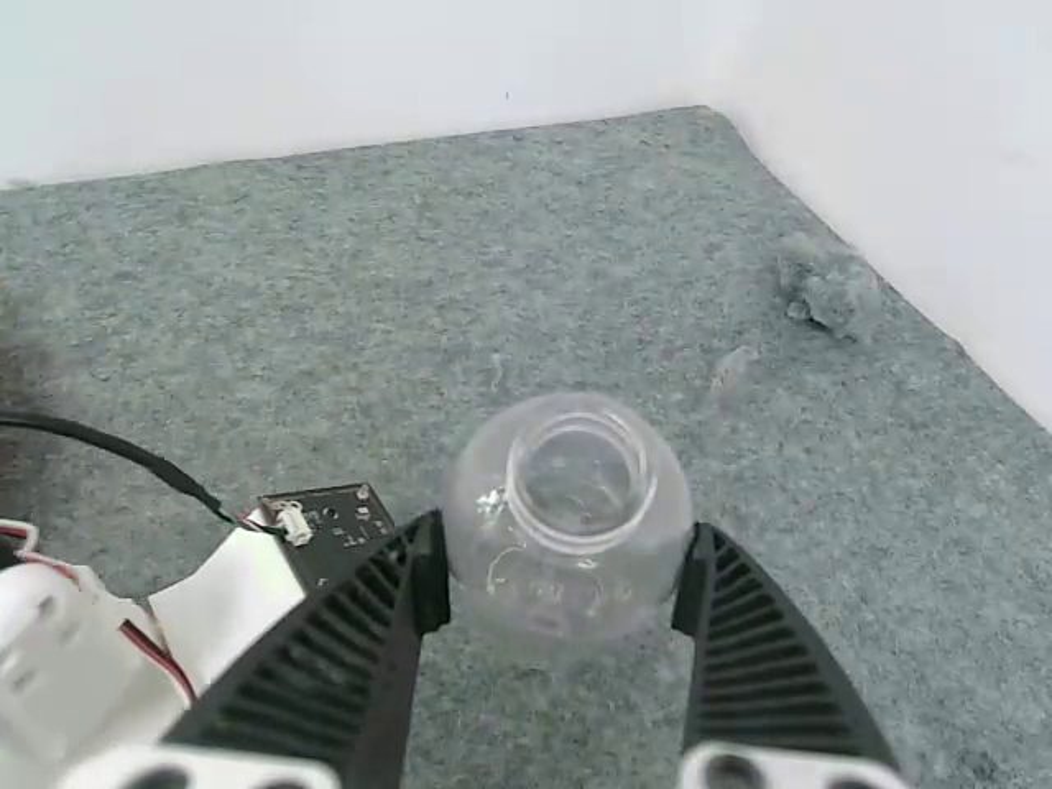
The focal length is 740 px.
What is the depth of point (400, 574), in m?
0.112
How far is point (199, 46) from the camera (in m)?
0.453
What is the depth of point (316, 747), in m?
0.081
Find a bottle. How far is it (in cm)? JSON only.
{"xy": [567, 493], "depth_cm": 12.5}
